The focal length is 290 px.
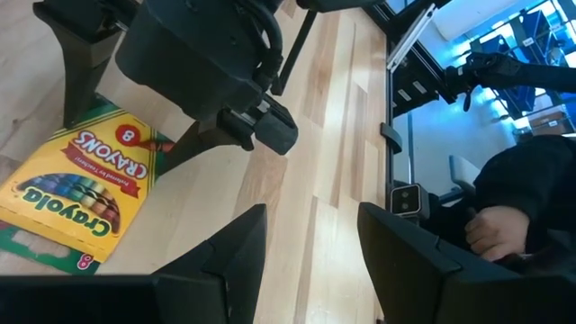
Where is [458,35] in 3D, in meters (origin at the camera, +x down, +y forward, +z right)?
(-1.767, 3.939, 2.302)

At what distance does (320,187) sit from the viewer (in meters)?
0.351

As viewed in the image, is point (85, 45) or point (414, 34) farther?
point (414, 34)

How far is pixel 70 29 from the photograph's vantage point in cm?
14.4

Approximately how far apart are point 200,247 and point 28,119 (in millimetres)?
200

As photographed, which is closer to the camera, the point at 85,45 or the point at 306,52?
the point at 85,45

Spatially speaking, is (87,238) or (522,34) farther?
(522,34)

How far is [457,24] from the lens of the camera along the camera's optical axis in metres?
3.805

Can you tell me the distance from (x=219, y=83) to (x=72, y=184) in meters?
0.135

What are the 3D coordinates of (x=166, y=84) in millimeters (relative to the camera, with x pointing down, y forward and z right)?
(-33, 120, -51)

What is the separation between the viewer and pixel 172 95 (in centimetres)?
12.4

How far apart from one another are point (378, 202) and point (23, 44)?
15.94 inches

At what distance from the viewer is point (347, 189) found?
0.383 metres

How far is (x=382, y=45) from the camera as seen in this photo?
61.3cm

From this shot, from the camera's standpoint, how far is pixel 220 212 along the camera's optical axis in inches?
10.13

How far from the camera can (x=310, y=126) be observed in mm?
376

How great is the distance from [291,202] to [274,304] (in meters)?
0.101
